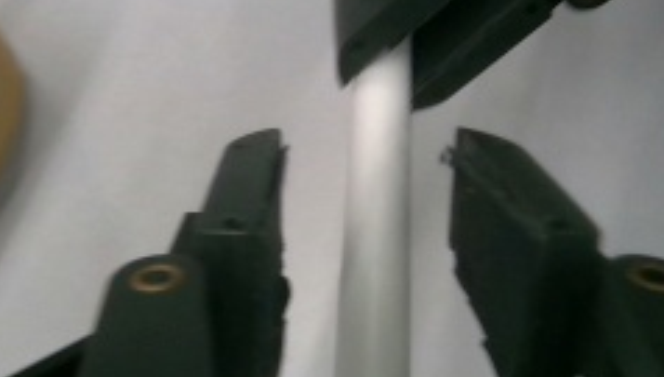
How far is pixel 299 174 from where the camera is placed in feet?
0.627

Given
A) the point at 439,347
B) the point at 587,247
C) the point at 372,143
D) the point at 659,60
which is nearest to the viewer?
the point at 587,247

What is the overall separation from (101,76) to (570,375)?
0.565 ft

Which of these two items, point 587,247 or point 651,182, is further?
point 651,182

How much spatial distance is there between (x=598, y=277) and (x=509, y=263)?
11 mm

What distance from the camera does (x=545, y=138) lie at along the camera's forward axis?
0.194 m

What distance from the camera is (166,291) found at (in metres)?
0.068

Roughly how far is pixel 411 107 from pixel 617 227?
88 millimetres

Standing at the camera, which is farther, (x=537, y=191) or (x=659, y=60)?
(x=659, y=60)

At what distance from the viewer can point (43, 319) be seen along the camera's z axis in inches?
7.10

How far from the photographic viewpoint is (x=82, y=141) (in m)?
0.194

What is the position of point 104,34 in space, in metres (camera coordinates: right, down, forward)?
(-0.079, -0.053, 0.203)

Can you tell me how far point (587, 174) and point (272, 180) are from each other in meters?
0.136

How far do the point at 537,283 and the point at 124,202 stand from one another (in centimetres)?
14.5

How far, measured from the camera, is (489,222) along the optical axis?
0.288 feet

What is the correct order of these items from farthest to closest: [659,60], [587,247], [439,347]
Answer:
[659,60] → [439,347] → [587,247]

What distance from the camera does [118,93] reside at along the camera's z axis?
0.198 metres

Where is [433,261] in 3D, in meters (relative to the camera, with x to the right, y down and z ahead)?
(0.030, 0.021, 0.185)

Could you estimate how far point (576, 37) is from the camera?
7.95 inches

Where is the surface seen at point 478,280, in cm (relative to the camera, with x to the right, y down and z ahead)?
(2.2, 1.4, 9.2)

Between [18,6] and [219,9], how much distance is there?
0.237 ft

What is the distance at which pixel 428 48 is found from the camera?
133 mm

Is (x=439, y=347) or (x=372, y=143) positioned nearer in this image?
(x=372, y=143)
